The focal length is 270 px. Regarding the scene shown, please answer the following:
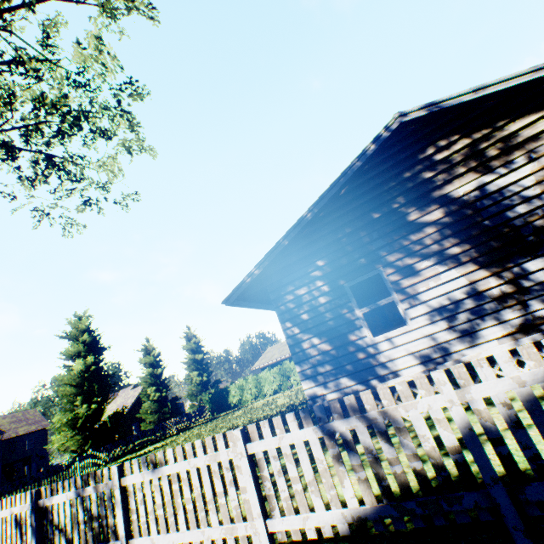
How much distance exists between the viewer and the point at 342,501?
3.84 metres

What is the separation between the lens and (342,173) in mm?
7066

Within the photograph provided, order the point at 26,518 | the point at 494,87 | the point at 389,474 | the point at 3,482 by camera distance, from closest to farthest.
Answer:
the point at 389,474, the point at 26,518, the point at 494,87, the point at 3,482

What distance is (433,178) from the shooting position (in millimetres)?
6641

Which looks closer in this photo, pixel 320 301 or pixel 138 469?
pixel 138 469

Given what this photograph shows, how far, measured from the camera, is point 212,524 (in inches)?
138

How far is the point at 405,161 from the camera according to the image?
23.0 ft

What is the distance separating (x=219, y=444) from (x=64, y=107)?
44.0ft

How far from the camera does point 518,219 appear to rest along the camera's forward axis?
576 cm

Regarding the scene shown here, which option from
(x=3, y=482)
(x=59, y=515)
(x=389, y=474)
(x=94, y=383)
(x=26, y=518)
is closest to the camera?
(x=389, y=474)

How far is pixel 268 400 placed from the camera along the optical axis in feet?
80.4

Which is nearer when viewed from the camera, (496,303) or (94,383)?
(496,303)

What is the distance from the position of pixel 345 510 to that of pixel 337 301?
476cm

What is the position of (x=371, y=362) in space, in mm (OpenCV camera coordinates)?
(2404, 2179, 6547)

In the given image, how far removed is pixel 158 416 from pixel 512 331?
33017mm

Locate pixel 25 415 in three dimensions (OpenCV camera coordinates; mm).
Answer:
(-43849, 25522, 48469)

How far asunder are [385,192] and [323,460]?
6.29 metres

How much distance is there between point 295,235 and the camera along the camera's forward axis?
295 inches

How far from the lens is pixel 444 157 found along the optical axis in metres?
6.61

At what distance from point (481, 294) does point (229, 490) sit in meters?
6.01

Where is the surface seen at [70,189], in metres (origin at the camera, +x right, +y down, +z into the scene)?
(-10.29, -4.20, 13.93)

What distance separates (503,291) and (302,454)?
5405mm

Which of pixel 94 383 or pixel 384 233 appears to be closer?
pixel 384 233
